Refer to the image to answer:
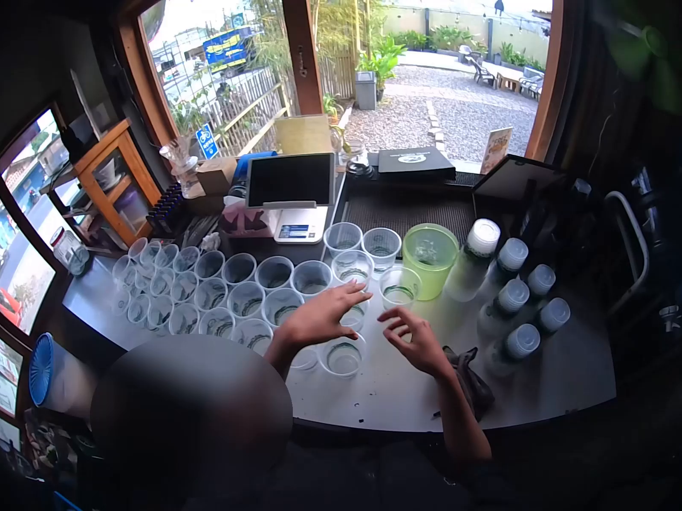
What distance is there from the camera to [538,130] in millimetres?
568

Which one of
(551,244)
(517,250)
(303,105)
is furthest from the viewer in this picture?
(303,105)

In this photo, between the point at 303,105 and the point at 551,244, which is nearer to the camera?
the point at 551,244

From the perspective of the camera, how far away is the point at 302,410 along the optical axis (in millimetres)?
473

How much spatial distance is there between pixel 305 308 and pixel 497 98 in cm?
624.0

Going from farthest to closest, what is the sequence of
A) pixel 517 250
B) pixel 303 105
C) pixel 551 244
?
pixel 303 105
pixel 551 244
pixel 517 250

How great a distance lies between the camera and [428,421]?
1.419 ft

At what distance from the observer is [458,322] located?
0.575 m

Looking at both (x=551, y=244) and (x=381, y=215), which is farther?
(x=381, y=215)

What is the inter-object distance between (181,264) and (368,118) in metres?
3.745

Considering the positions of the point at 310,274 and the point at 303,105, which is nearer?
the point at 310,274

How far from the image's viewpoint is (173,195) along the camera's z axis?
2.724 ft

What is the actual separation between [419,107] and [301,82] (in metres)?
3.954

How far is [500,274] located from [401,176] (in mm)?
458

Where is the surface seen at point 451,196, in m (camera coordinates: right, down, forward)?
(0.352, -0.188, 0.772)

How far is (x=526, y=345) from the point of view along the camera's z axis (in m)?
0.371

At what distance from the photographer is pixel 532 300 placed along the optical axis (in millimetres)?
496

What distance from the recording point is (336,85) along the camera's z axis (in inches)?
142.43

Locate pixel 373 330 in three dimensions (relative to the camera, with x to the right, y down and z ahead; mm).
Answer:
(71, 163, 549)

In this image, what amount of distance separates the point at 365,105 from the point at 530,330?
4.317 m

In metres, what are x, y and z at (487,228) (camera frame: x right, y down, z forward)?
(0.282, -0.050, 0.450)

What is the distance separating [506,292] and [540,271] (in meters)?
0.113

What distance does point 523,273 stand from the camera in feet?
1.981
